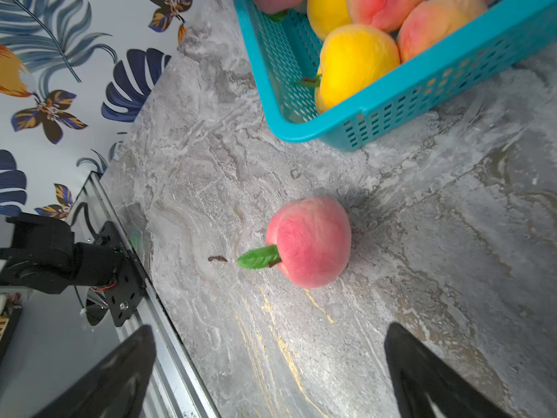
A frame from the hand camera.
Is the point at (65, 45) at less than 18 centimeters from the camera? -> No.
the point at (405, 293) further than 40 centimeters from cam -> No.
I'm trying to tell which is farther from the camera, the point at (16, 208) or the point at (174, 264). Answer in a sentence. -> When the point at (16, 208) and the point at (174, 264) are compared by camera distance, the farther is the point at (16, 208).
Can you measure the point at (90, 313) to the point at (382, 192)? Answer in a sentence. -> Taking depth into account, the point at (90, 313) and the point at (382, 192) are 50.0 centimeters apart.
Is the point at (194, 375) less than 20 centimeters out from the lens? -> No.
